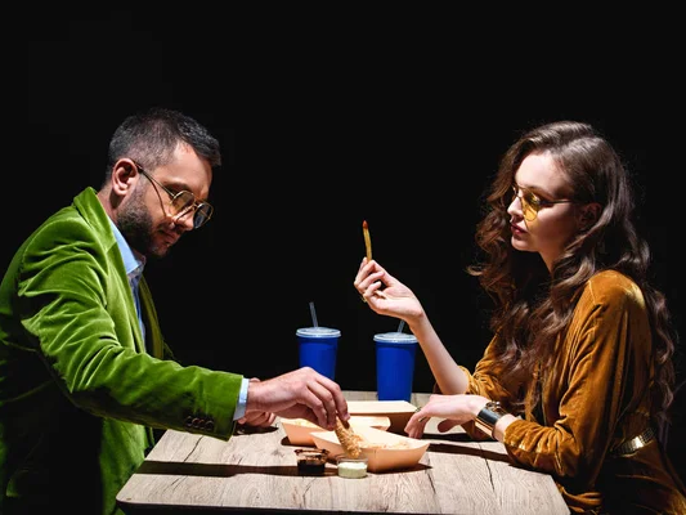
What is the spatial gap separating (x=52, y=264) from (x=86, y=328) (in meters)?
0.21

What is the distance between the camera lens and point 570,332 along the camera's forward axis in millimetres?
2296

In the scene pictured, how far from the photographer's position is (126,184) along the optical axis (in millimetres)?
2491

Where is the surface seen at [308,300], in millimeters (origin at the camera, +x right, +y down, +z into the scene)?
(-149, 184, 3793)

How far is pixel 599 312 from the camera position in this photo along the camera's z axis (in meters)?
2.20

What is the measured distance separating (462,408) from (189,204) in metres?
0.95

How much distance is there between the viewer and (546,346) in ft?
7.93

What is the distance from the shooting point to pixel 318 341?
2.72m

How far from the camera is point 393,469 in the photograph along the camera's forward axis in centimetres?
208

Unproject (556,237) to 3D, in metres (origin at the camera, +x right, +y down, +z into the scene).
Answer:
(0.59, -0.06, 2.48)

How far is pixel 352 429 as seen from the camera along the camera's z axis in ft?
7.02

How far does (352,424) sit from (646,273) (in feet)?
2.94

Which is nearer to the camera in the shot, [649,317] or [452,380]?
[649,317]

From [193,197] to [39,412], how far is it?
0.73m

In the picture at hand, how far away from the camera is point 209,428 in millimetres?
1967

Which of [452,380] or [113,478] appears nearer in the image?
[113,478]

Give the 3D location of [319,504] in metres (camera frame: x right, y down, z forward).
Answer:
(-0.05, 0.50, 1.81)

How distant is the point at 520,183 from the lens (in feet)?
8.29

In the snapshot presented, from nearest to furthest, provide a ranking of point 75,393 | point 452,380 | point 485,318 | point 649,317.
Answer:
point 75,393 → point 649,317 → point 452,380 → point 485,318

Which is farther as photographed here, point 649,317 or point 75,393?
point 649,317

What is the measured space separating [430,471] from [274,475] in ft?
1.22

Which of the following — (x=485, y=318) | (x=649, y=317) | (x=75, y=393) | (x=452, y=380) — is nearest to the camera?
(x=75, y=393)

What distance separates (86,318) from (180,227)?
594 millimetres
